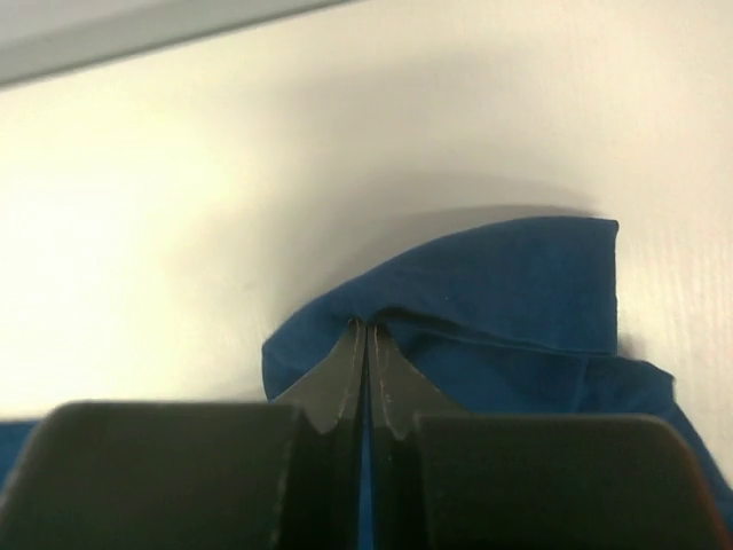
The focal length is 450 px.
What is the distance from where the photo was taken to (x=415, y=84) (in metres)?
0.225

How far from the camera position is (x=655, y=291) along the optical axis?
212 millimetres

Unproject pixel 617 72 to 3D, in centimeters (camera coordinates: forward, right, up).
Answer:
(20.7, 11.7, 9.7)

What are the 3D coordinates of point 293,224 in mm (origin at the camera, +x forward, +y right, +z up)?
(245, -41, 31)

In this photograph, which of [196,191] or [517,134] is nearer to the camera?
[517,134]

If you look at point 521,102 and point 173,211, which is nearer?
point 521,102

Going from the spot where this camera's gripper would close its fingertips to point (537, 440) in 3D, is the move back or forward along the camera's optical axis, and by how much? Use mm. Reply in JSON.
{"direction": "back", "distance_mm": 117}

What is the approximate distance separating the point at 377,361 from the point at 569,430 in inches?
2.94

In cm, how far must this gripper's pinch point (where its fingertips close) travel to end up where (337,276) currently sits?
9.6

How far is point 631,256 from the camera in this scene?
0.697 feet

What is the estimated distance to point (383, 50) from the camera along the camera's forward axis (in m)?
0.227

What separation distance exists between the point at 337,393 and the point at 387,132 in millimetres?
175

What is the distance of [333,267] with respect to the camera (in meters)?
0.243

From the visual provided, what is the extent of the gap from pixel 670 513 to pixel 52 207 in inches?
13.15

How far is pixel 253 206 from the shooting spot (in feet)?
0.817

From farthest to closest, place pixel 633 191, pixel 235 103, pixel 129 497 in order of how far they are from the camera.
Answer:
1. pixel 235 103
2. pixel 633 191
3. pixel 129 497

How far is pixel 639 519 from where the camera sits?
29mm

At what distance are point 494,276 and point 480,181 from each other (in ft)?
0.167

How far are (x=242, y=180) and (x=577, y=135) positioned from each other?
175mm

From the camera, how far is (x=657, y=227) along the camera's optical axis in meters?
0.209

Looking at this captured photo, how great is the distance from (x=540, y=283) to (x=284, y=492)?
18.9 centimetres

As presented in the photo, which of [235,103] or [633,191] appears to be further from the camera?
[235,103]

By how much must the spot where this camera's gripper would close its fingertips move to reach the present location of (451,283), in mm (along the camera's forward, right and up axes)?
(61, 41, 16)

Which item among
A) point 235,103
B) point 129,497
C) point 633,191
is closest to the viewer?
point 129,497

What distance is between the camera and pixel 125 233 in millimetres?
267

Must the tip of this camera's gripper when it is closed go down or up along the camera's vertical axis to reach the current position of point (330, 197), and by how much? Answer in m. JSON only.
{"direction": "up", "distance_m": 0.062}

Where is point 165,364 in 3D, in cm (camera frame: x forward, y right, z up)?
(27.1, -12.3, -5.1)
